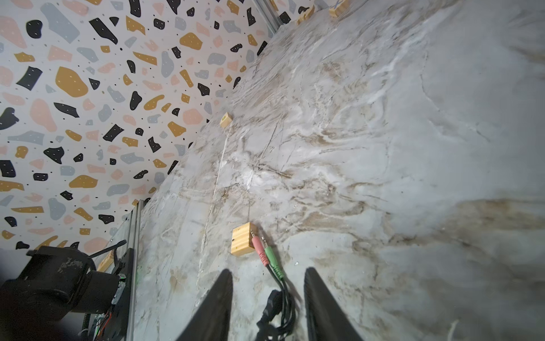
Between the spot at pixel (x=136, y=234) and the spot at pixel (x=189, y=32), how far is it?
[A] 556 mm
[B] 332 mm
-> A
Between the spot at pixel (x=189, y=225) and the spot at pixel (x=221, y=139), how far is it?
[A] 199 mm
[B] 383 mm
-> A
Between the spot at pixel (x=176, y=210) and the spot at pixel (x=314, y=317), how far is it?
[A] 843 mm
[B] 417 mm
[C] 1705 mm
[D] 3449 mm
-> B
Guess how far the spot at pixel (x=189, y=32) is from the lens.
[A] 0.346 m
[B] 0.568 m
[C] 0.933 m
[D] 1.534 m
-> B
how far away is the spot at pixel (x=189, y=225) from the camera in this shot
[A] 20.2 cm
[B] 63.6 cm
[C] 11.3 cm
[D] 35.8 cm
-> D
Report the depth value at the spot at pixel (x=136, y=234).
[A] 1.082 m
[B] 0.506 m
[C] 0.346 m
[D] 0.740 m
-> B
